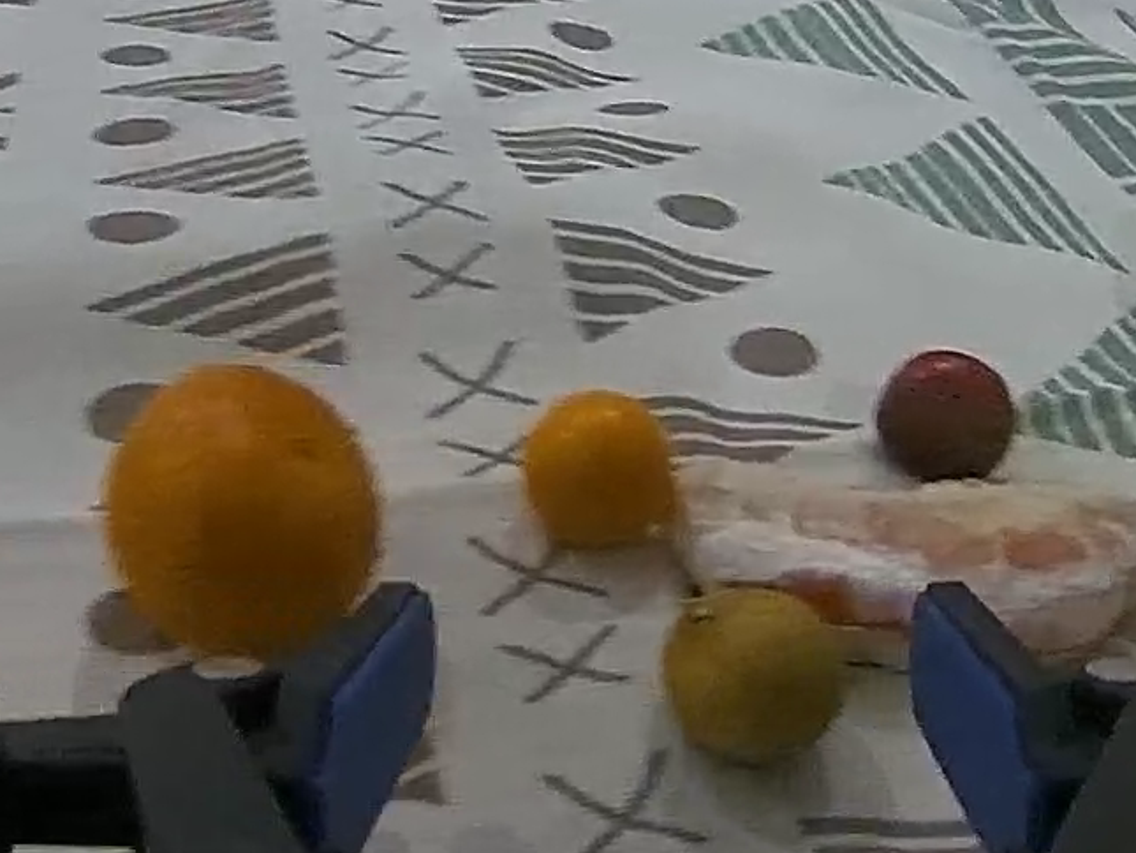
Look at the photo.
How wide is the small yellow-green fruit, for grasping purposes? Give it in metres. The real width of the small yellow-green fruit is roughly 0.03 metres.
